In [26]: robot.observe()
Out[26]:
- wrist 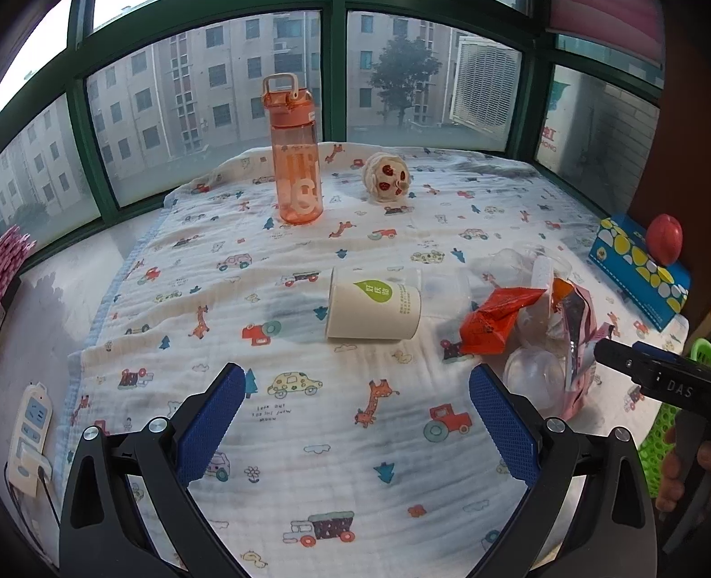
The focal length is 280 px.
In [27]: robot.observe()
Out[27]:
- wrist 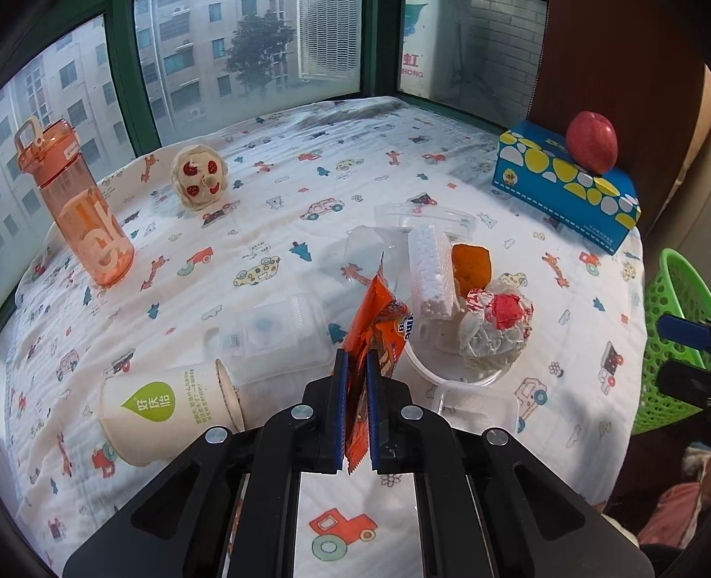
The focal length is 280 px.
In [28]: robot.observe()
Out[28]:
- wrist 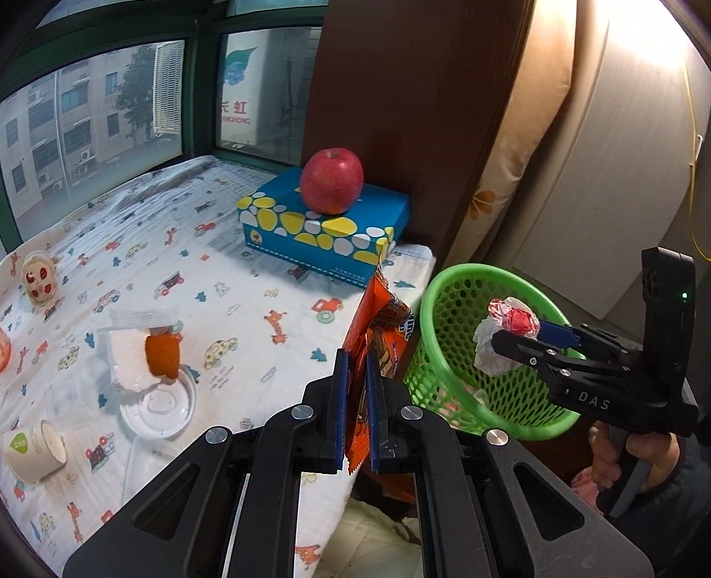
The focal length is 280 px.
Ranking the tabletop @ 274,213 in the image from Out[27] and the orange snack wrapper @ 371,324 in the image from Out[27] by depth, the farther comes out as the tabletop.
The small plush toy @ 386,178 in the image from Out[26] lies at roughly forty-five centimetres from the camera.
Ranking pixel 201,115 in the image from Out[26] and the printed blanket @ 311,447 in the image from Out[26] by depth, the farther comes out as pixel 201,115 in the image from Out[26].
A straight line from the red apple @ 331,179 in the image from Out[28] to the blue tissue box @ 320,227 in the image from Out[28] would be six centimetres long.
